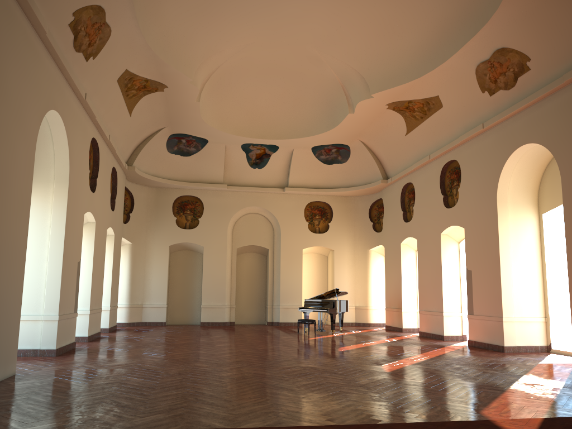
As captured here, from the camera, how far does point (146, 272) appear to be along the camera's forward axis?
18.9 meters

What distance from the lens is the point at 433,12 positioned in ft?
37.5

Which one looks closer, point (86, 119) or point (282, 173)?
point (86, 119)

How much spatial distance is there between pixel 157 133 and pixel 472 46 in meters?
10.3

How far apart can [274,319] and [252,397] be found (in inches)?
541

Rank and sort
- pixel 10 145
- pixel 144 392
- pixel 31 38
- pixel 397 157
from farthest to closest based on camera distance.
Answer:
pixel 397 157 → pixel 31 38 → pixel 10 145 → pixel 144 392

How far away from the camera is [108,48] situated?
10.6 metres

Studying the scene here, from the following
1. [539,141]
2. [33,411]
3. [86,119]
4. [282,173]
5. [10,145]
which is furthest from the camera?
[282,173]

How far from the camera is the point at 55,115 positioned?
367 inches

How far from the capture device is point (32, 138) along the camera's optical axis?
7.90 meters

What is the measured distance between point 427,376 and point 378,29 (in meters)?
8.81

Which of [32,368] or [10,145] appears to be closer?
[10,145]

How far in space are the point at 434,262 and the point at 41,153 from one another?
35.5 feet

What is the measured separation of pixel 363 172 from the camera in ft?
63.0

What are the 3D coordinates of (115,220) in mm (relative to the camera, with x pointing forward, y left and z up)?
(15733, 5420, -47)

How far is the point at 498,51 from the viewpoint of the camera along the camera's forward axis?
10.6m

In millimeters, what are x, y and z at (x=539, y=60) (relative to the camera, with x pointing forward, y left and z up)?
(9995, -5123, 3205)

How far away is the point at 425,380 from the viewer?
24.5ft

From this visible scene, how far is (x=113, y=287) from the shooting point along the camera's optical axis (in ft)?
51.8

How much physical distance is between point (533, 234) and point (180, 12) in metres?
9.87

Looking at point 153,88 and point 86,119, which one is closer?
point 86,119

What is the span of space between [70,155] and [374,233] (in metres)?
12.7

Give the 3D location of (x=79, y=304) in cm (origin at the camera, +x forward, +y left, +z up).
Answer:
(1248, 521, -215)
